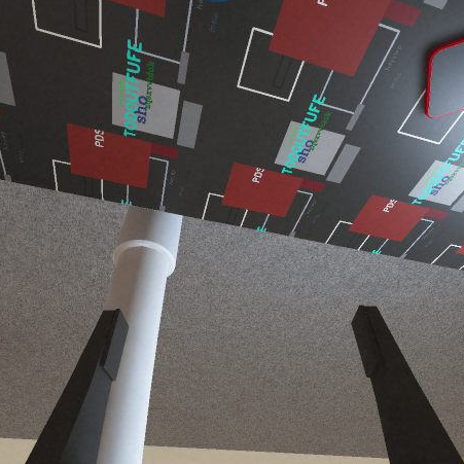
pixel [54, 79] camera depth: 0.318 meters
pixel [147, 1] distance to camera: 0.277 meters
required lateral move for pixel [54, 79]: left
